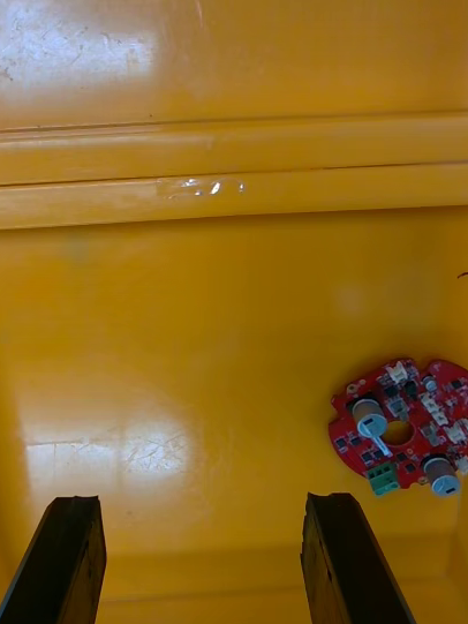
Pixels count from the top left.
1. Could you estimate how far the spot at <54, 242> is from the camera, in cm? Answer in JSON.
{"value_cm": 22.5}
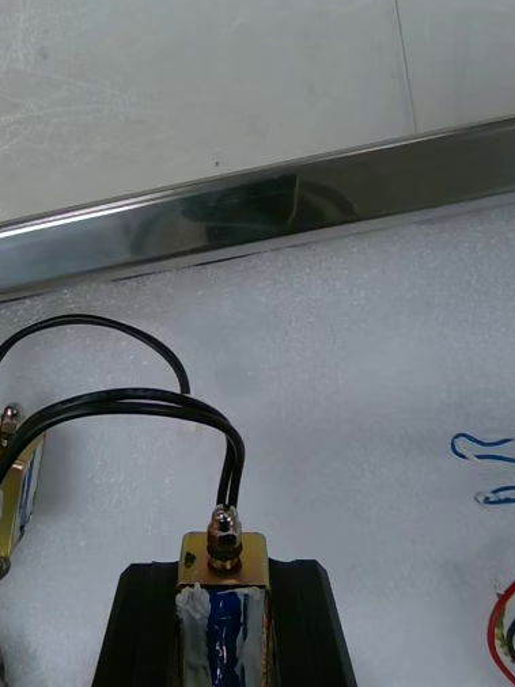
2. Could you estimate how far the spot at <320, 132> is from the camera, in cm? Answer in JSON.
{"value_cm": 11.8}
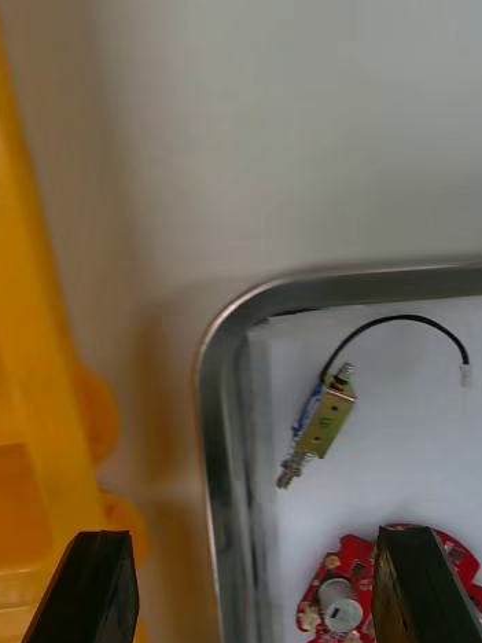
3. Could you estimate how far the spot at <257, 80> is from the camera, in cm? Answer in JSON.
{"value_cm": 18.7}
